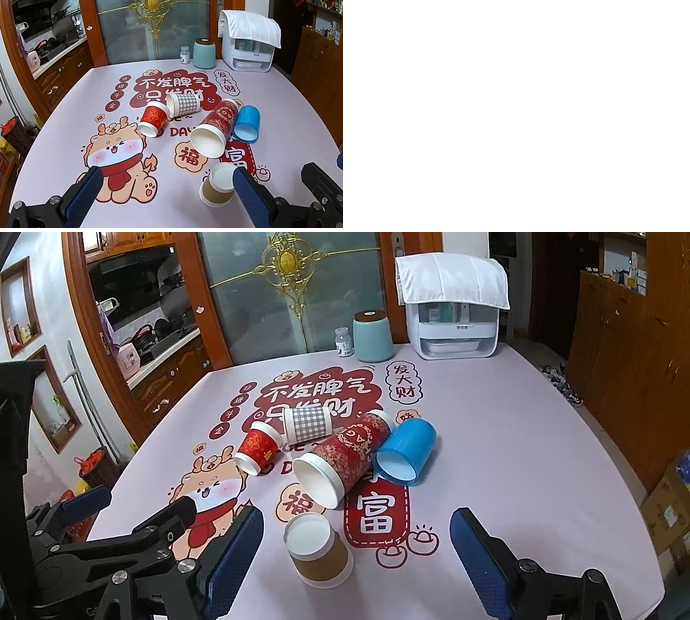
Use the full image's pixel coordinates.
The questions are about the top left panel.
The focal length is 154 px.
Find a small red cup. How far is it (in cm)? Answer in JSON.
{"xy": [153, 118], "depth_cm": 38.8}
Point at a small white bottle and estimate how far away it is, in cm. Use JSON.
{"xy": [185, 55], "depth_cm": 71.2}
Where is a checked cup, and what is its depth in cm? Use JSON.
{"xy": [183, 106], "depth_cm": 42.6}
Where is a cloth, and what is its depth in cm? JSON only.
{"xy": [250, 27], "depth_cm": 49.4}
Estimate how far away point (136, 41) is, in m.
0.771
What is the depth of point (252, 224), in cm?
22.8
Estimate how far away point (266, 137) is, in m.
0.380
